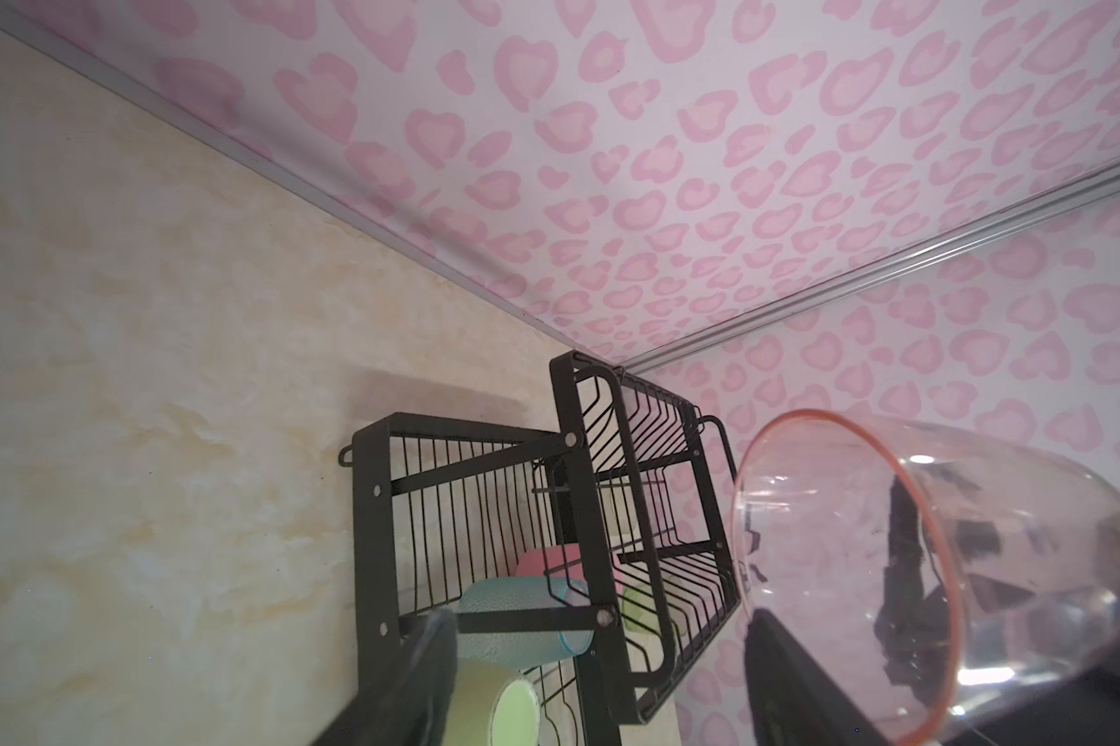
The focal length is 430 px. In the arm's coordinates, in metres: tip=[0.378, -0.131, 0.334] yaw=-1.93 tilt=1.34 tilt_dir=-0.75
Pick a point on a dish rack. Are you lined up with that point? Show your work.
Dish rack: pixel (590, 503)
Spot straight below the gripper: (70, 707)
Error right in the picture ≈ 0.118 m
Error up in the picture ≈ 0.090 m
Picture right, in the arm's axes = (cos(yaw), sin(yaw)) = (cos(-1.93), sin(-1.93)) = (-0.352, -0.936)
Picture up, in the arm's axes = (-sin(yaw), cos(yaw)) = (0.936, -0.352)
Move = error right × picture right + error up × picture up = 0.118 × (-0.352, -0.936) + 0.090 × (0.936, -0.352) = (0.043, -0.142) m
Goal = tip + move = (0.378, -0.131) + (0.043, -0.142) = (0.421, -0.273) m
Distance to move = √(0.043² + (-0.142)²) = 0.148 m
Lined up (within 0.02 m)? 0.148 ≥ 0.02, so no
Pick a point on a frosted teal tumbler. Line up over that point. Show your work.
Frosted teal tumbler: pixel (520, 651)
Spot straight below the gripper: (70, 707)
Error right in the picture ≈ 0.241 m
Error up in the picture ≈ 0.044 m
Picture right, in the arm's axes = (cos(yaw), sin(yaw)) = (cos(-1.93), sin(-1.93)) = (-0.352, -0.936)
Picture up, in the arm's axes = (-sin(yaw), cos(yaw)) = (0.936, -0.352)
Move = error right × picture right + error up × picture up = 0.241 × (-0.352, -0.936) + 0.044 × (0.936, -0.352) = (-0.044, -0.241) m
Goal = tip + move = (0.378, -0.131) + (-0.044, -0.241) = (0.334, -0.372) m
Distance to move = √((-0.044)² + (-0.241)²) = 0.245 m
Lined up already (within 0.02 m)? 0.245 ≥ 0.02, so no
